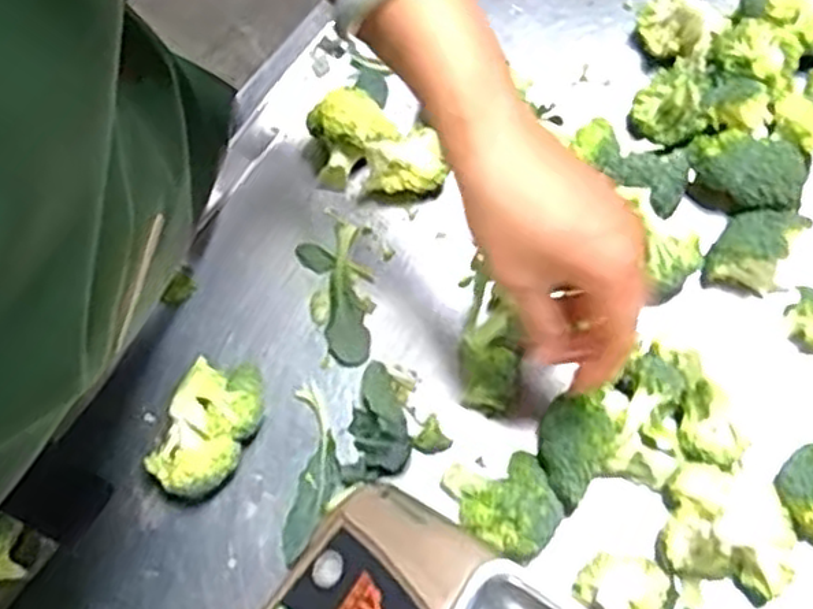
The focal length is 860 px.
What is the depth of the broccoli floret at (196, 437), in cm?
49.9
